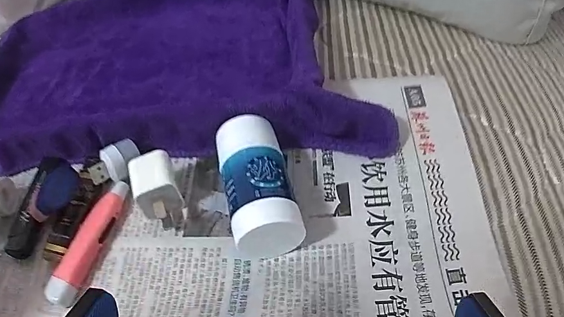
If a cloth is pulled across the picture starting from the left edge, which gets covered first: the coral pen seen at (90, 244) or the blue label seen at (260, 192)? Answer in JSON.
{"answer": "the coral pen"}
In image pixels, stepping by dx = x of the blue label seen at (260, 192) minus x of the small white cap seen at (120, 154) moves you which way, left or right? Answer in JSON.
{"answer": "right"}
